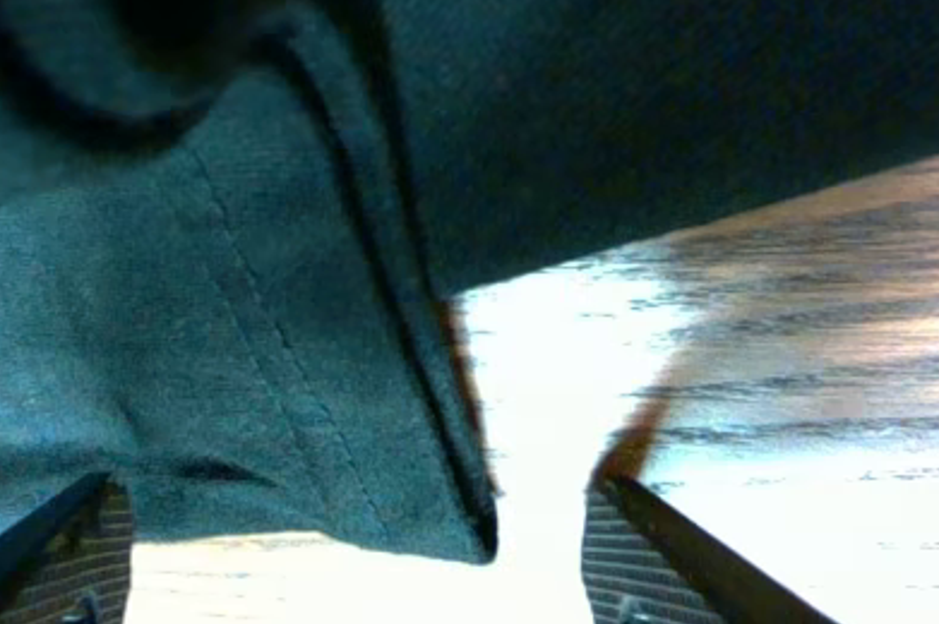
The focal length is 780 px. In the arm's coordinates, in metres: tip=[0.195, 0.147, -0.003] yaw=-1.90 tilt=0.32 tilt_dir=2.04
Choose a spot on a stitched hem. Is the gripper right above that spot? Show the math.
Stitched hem: pixel (291, 332)
Where the gripper would land: (367, 468)
Offset right in the picture ≈ -0.010 m
Offset up in the picture ≈ 0.022 m
Picture right, in the arm's axes = (cos(yaw), sin(yaw)) = (cos(-1.90), sin(-1.90)) = (-0.323, -0.946)
Picture up, in the arm's axes = (-sin(yaw), cos(yaw)) = (0.946, -0.323)
Move = offset right × picture right + offset up × picture up = -0.010 × (-0.323, -0.946) + 0.022 × (0.946, -0.323) = (0.024, 0.002) m
Target = tip + move = (0.195, 0.147) + (0.024, 0.002) = (0.219, 0.149) m
Distance to move = √(0.024² + 0.002²) = 0.024 m
Lined up (within 0.02 m)? 0.024 ≥ 0.02, so no
